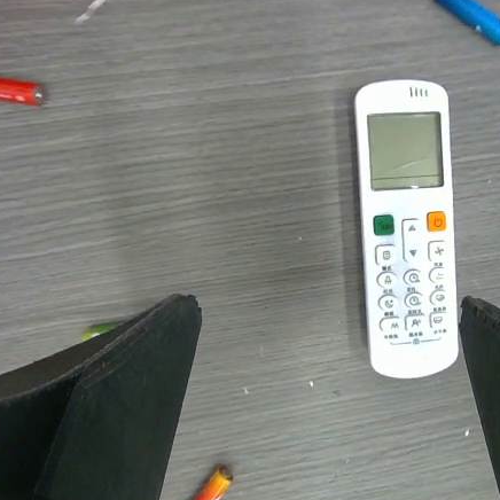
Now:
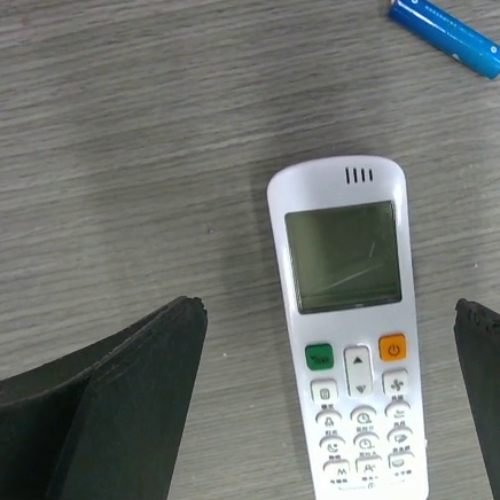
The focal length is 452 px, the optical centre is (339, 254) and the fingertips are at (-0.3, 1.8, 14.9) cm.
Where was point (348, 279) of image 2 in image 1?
[407, 166]
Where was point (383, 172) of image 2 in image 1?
[434, 92]
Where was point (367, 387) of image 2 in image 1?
[417, 251]
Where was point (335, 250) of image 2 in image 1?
[399, 144]
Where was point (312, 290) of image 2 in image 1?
[381, 173]
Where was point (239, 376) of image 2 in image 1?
[309, 257]
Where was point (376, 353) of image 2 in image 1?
[425, 225]
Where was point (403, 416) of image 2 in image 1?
[442, 279]
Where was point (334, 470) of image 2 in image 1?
[388, 325]
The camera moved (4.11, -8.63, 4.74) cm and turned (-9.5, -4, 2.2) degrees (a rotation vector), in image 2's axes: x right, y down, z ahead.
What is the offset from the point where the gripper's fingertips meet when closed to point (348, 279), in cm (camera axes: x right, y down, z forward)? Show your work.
Same point in image 1: (407, 166)
Lens distortion: small
Corrected for the turn = (407, 166) rotated by (9.5, 4, -2.2) degrees = (439, 80)
Parallax in y = 80 - 279 = -199 px
Pixels from centre = 80 - 254 = -174 px
Depth = (focal length × move down - pixels from centre × move ahead) / parallax = (452 × (-8.63) - (-174) × 4.74) / (-199) = (-3900.76 - (-824.76)) / (-199) = -3076 / (-199) = 15.5 cm
Right of the camera = (x - centre x) × depth / focal length = (348 - 339) × 15.5 / 452 = 0.3 cm
Down from the camera = (y - centre y) × depth / focal length = (279 - 254) × 15.5 / 452 = 0.9 cm
From the fingertips = (right, down, depth) - fingertips = (0.3, 0.9, 15.5) - (-0.3, 1.8, 14.9) = (0.6, -0.9, 0.6) cm
Between the fingers? maybe
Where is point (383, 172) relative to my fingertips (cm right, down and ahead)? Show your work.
Same point in image 1: (434, 92)
Lens distortion: small
Corrected for the turn = (434, 92) rotated by (9.5, 4, -2.2) degrees = (468, -7)
Parallax in y = -7 - 172 = -179 px
Pixels from centre = -7 - 254 = -261 px
Depth = (focal length × move down - pixels from centre × move ahead) / parallax = (452 × (-8.63) - (-261) × 4.74) / (-179) = (-3900.76 - (-1237.14)) / (-179) = -2663.62 / (-179) = 14.9 cm
Right of the camera = (x - centre x) × depth / focal length = (383 - 339) × 14.9 / 452 = 1.5 cm
Down from the camera = (y - centre y) × depth / focal length = (172 - 254) × 14.9 / 452 = -2.7 cm
From the fingertips = (right, down, depth) - fingertips = (1.5, -2.7, 14.9) - (-0.3, 1.8, 14.9) = (1.8, -4.5, 0.0) cm
Between the fingers? no
